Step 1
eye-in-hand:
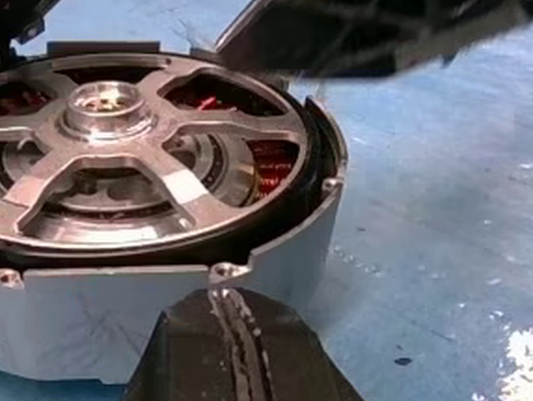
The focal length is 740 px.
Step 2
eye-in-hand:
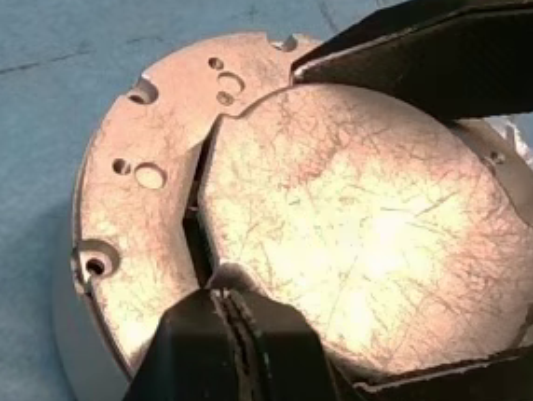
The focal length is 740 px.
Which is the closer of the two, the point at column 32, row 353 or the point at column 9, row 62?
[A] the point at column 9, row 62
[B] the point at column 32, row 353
[B] the point at column 32, row 353
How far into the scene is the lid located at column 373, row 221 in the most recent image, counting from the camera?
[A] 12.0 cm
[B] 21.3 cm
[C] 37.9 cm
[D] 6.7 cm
[A] 12.0 cm
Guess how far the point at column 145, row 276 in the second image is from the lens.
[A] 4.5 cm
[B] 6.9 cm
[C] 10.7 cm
[C] 10.7 cm
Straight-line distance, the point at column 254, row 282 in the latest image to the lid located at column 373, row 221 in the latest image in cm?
2.5 cm
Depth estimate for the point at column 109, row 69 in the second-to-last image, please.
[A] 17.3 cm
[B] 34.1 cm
[A] 17.3 cm
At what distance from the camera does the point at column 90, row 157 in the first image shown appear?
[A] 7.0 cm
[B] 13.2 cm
[B] 13.2 cm
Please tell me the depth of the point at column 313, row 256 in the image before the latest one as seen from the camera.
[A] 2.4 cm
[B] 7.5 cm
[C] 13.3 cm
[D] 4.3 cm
[C] 13.3 cm
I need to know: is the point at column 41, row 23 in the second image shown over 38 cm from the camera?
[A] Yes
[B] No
[B] No
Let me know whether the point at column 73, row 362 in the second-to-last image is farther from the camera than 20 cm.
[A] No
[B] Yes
[A] No
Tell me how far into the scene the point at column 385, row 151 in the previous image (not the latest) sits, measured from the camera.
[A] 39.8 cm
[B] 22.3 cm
[B] 22.3 cm
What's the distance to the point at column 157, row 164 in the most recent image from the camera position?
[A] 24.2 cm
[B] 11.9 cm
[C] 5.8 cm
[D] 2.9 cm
[B] 11.9 cm
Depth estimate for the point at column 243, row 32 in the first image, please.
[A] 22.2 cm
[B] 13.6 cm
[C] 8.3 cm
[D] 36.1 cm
[B] 13.6 cm
